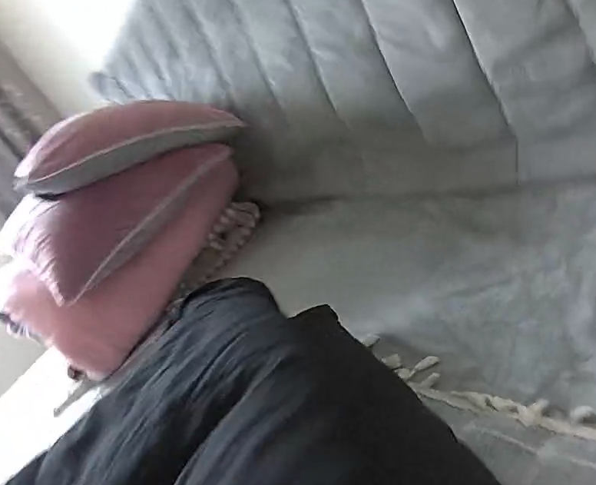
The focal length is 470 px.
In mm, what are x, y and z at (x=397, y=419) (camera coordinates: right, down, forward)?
(55, 90, 237)

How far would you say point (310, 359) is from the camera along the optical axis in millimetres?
268

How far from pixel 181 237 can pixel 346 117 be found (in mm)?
369

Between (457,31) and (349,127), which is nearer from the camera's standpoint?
(457,31)

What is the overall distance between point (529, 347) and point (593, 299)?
78 millimetres

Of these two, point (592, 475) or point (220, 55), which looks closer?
point (592, 475)

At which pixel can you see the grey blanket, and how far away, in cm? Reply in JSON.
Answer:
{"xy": [571, 317], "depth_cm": 36.9}

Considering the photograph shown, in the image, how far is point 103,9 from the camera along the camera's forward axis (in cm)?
123.5

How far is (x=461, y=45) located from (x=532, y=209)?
0.683ft

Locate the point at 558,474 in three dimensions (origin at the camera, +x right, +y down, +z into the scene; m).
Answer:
(0.178, 0.135, 0.253)

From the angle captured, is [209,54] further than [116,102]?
No

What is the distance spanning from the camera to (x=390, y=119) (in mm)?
678

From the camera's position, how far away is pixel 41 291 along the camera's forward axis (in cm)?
76.4

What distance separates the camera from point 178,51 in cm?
100.4

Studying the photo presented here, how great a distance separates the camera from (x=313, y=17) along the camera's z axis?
675 millimetres

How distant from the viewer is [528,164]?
543mm

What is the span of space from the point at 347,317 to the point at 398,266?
0.323ft

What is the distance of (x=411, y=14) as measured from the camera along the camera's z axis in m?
0.550
